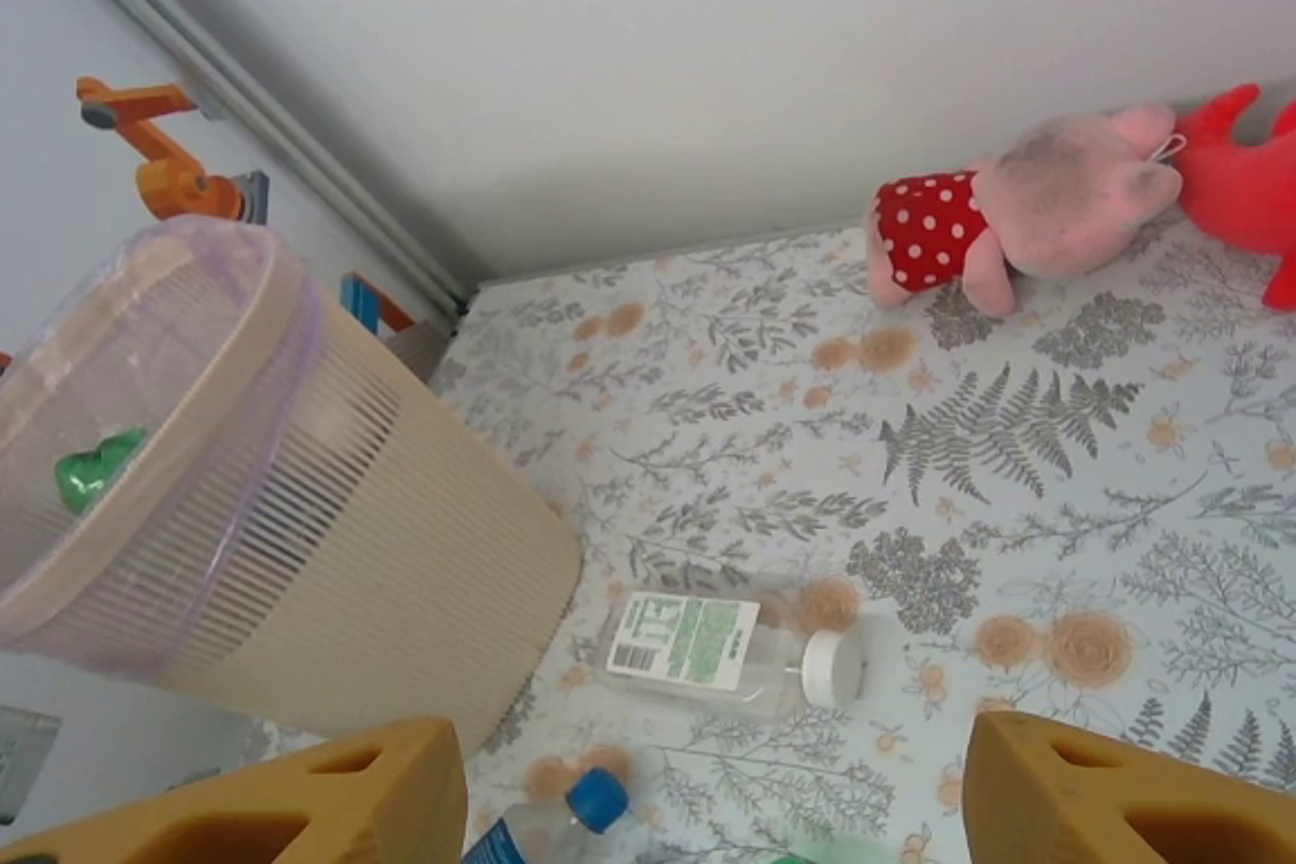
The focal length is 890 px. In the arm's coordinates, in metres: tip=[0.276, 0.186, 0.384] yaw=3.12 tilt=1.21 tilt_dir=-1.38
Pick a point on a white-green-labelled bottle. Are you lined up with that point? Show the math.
White-green-labelled bottle: at (718, 646)
Spot straight below the gripper: below the image
Offset right in the image ≈ -0.171 m
Offset up in the image ≈ 0.197 m
Image right, in the arm's axes = (cos(yaw), sin(yaw)) = (cos(3.12), sin(3.12)) = (-1.000, 0.022)
Image up, in the arm's axes = (-sin(yaw), cos(yaw)) = (-0.022, -1.000)
Move = offset right × image right + offset up × image up = -0.171 × (-1.000, 0.022) + 0.197 × (-0.022, -1.000) = (0.167, -0.201) m
New position = tip + move = (0.276, 0.186) + (0.167, -0.201) = (0.443, -0.015) m
Distance to move = √(0.167² + (-0.201)²) = 0.261 m
Lined up (within 0.02 m)? 0.261 ≥ 0.02, so no
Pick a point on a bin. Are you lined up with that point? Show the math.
Bin: at (257, 507)
Spot straight below the gripper: below the image
Offset right in the image ≈ -0.326 m
Offset up in the image ≈ 0.222 m
Image right, in the arm's axes = (cos(yaw), sin(yaw)) = (cos(3.12), sin(3.12)) = (-1.000, 0.022)
Image up, in the arm's axes = (-sin(yaw), cos(yaw)) = (-0.022, -1.000)
Move = offset right × image right + offset up × image up = -0.326 × (-1.000, 0.022) + 0.222 × (-0.022, -1.000) = (0.321, -0.229) m
New position = tip + move = (0.276, 0.186) + (0.321, -0.229) = (0.597, -0.043) m
Distance to move = √(0.321² + (-0.229)²) = 0.394 m
Lined up (within 0.02 m)? 0.394 ≥ 0.02, so no
